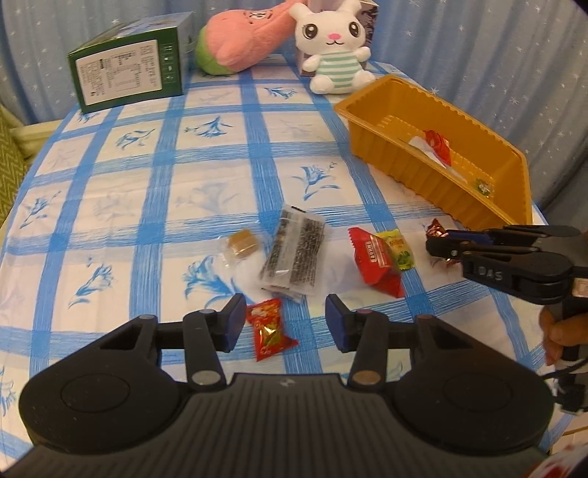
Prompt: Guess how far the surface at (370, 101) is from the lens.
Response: 0.336 m

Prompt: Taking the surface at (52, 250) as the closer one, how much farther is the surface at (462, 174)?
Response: 0.136 m

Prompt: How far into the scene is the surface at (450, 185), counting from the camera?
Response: 0.253 m

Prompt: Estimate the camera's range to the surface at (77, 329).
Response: 0.174 m

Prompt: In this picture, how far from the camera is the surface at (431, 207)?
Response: 0.299 m

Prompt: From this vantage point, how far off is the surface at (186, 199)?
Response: 0.269 m

